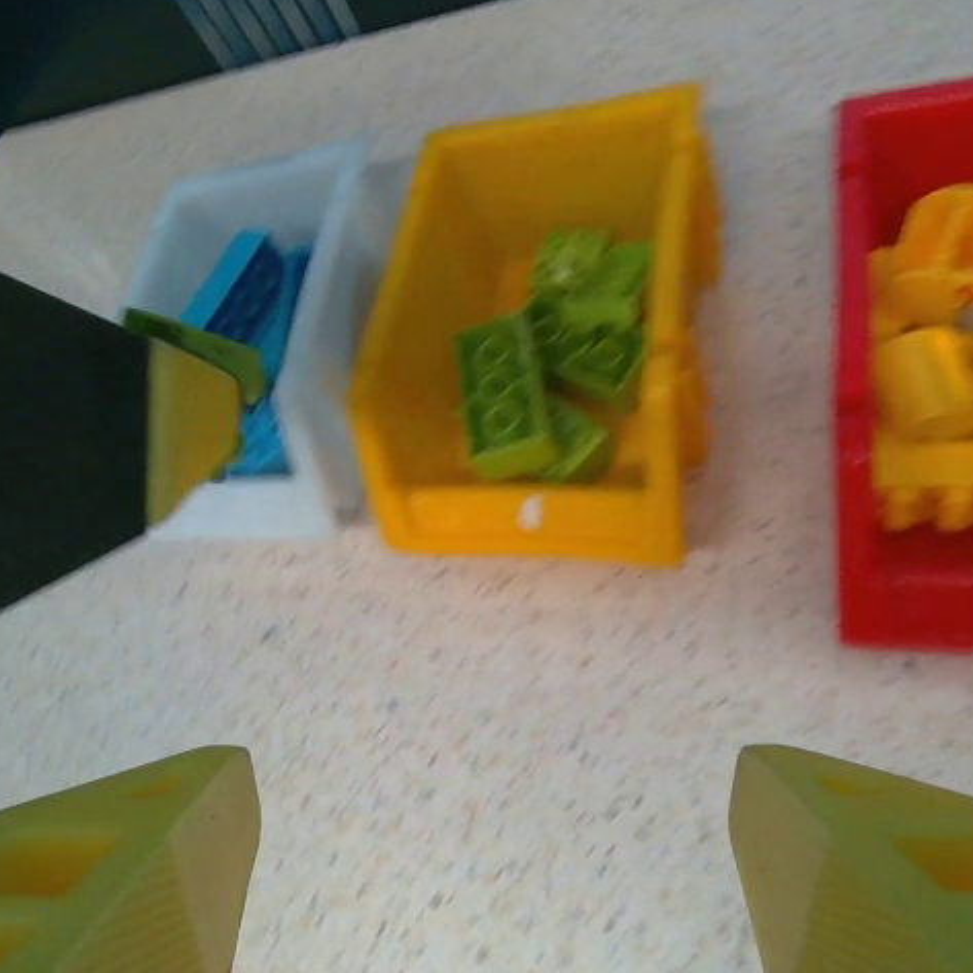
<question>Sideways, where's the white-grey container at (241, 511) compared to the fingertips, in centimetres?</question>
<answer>10.7 centimetres to the left.</answer>
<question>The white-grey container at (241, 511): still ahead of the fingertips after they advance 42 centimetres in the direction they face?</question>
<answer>No.</answer>
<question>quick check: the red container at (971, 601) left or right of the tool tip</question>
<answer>Right.</answer>
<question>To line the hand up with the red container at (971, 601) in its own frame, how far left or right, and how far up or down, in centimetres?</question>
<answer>13.7 centimetres to the right / 5.6 centimetres down.</answer>
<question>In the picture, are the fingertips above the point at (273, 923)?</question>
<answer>Yes.</answer>
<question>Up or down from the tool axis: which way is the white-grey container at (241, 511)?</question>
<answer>Down.</answer>
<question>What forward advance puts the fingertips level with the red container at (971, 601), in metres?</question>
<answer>About 0.120 metres.</answer>
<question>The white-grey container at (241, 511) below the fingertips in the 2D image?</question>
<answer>No.</answer>
